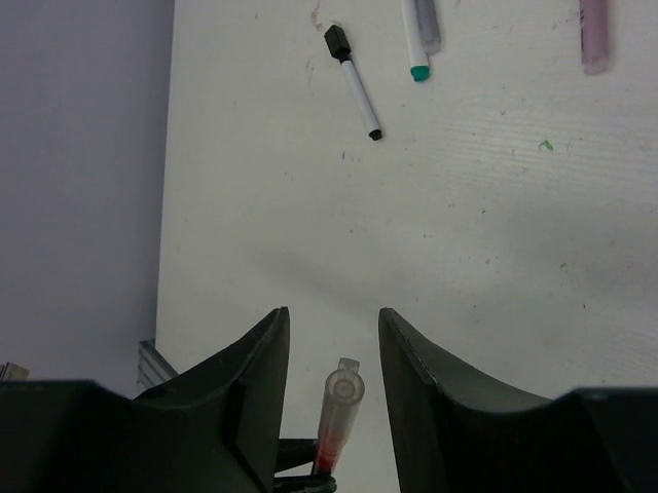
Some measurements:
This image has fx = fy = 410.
depth of the black-capped pen
In m, please. Format: JSON
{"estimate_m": 0.317}
Of the surface at (371, 185) and the surface at (508, 395), which has the smaller depth? Format: JSON
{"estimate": "surface at (508, 395)"}
how far away is the surface at (422, 368) from the camera in this shot
In m, please. Format: JSON
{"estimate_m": 0.089}
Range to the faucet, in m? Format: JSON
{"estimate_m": null}
Point to the teal-tipped pen. Format: JSON
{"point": [415, 46]}
